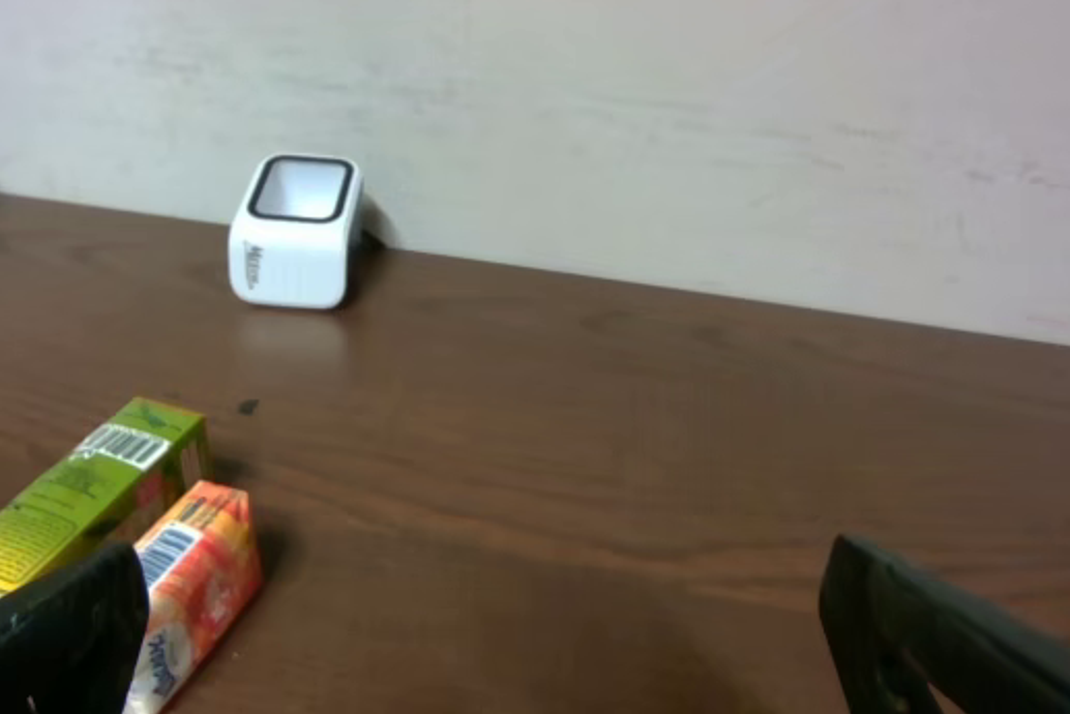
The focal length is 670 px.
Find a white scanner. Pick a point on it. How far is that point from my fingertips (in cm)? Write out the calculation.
Where the fingertips would meet: pixel (472, 601), depth ≈ 9.5 cm
White scanner: pixel (294, 234), depth ≈ 48.4 cm
Ahead = object depth − fingertip depth = 48.4 − 9.5 = 38.9 cm
Right of the fingertips ≈ -12.9 cm
Down from the fingertips ≈ -12.2 cm
Distance = √(ahead² + right² + down²) = √(38.9² + (-12.9)² + (-12.2)²) = 42.8 cm
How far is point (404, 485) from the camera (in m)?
0.351
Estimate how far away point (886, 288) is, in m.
0.560
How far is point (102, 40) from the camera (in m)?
0.585
